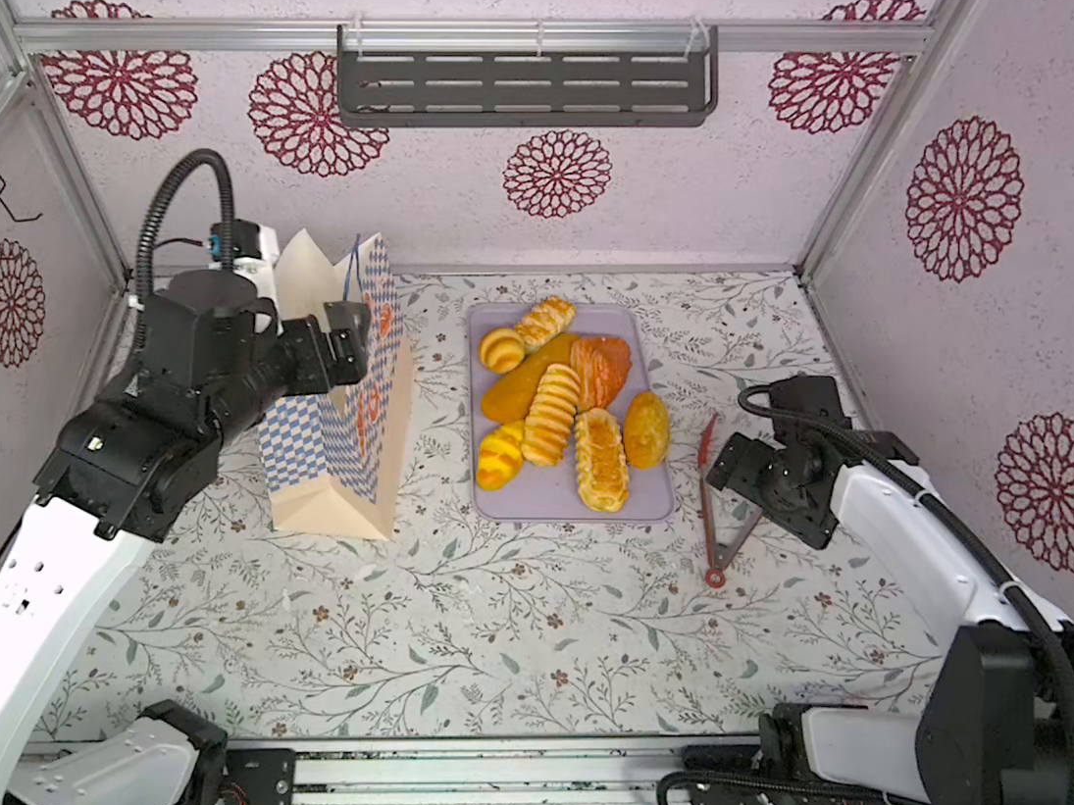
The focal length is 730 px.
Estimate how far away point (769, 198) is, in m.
1.174
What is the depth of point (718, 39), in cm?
92.3
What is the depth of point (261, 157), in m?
1.110
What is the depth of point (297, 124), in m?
1.073
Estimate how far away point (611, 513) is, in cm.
94.0
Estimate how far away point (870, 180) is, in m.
1.111
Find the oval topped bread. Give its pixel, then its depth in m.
(602, 470), 0.950 m
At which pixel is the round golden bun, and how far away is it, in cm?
(647, 422), 98.7 cm
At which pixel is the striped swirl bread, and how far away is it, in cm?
(545, 436), 96.3 cm
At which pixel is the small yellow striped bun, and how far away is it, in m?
(501, 453), 0.974 m
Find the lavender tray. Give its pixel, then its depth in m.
(537, 491), 0.967 m
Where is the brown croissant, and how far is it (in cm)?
(603, 364), 102.8 cm
